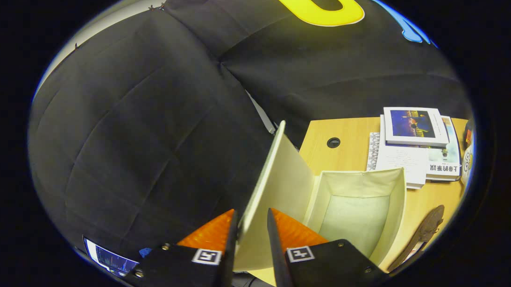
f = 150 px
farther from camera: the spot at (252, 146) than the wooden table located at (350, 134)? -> Yep
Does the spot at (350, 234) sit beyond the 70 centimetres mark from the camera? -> Nope
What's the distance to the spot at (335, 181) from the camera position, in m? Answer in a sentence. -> In camera coordinates, the spot at (335, 181) has a depth of 0.321 metres.
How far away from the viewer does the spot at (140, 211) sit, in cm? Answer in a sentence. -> From the viewpoint of this photo, the spot at (140, 211) is 43.8 centimetres away.
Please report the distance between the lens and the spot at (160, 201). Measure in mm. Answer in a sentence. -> The spot at (160, 201) has a depth from the camera of 512 millimetres.
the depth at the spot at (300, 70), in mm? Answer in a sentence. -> Looking through the camera, the spot at (300, 70) is about 566 millimetres away.
